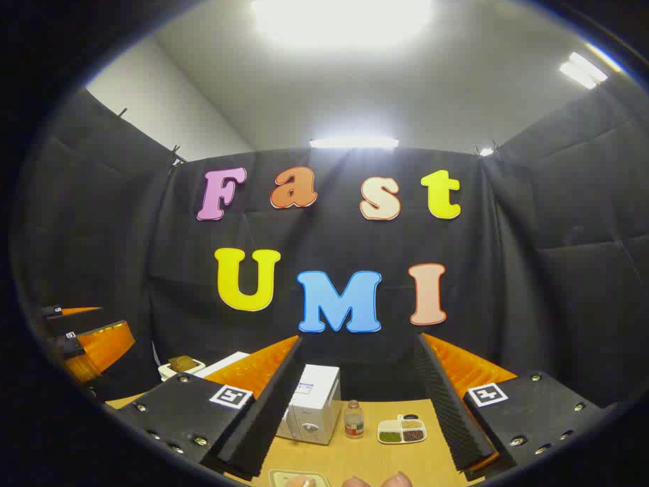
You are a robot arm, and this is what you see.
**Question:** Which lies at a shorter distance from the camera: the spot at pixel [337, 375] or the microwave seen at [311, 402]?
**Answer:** The microwave seen at [311, 402], by the look of it.

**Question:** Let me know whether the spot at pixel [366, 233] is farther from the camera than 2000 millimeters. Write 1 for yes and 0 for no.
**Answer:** 0

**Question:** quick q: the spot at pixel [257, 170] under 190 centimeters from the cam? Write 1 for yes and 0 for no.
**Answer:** 1

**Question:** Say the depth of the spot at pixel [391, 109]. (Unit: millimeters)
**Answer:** Close to 2138 millimeters.

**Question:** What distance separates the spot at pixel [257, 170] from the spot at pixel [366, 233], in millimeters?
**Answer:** Just about 684 millimeters.

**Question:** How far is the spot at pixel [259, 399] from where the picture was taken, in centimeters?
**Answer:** It's 7.1 centimeters away.

